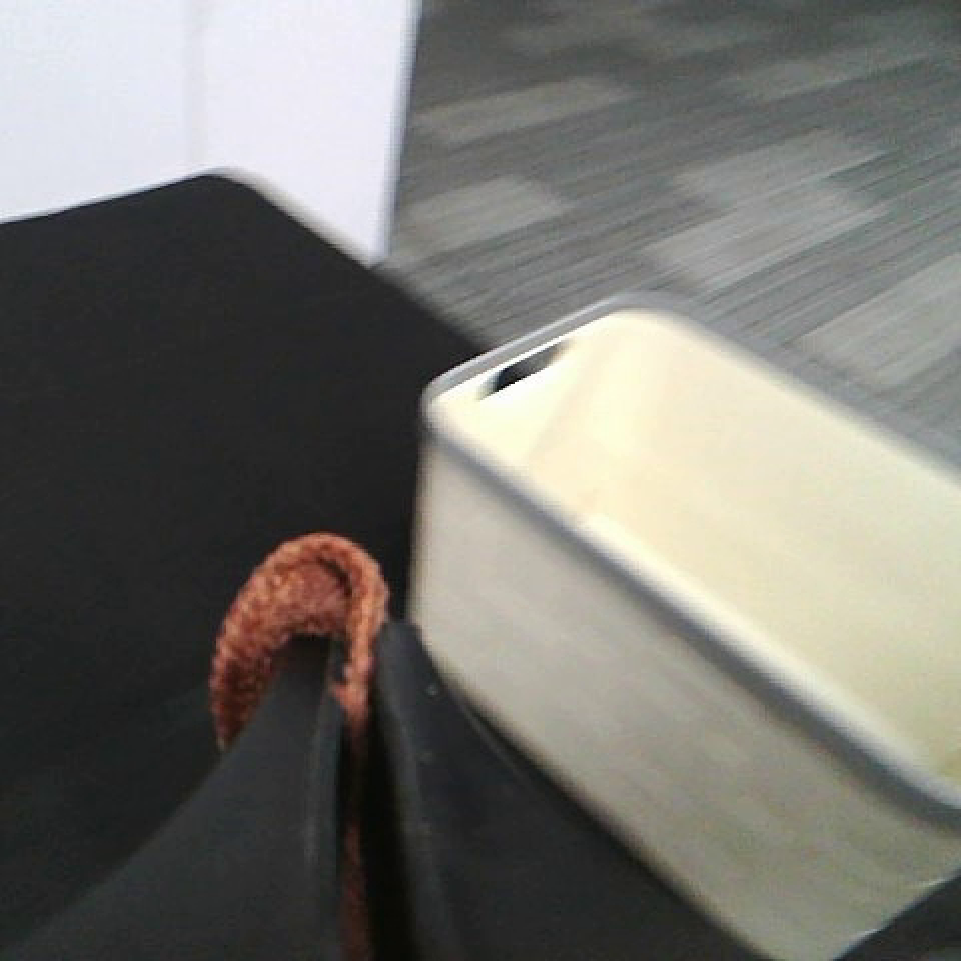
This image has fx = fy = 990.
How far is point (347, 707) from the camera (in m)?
0.099
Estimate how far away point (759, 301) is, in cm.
255.1
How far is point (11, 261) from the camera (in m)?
1.028
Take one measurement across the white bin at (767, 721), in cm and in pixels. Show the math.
Real size ≈ 30.9 cm
Opposite edges: (561, 781), (879, 429)
Apparent size = √((879 − 561)² + (781 − 429)²) = 474 px
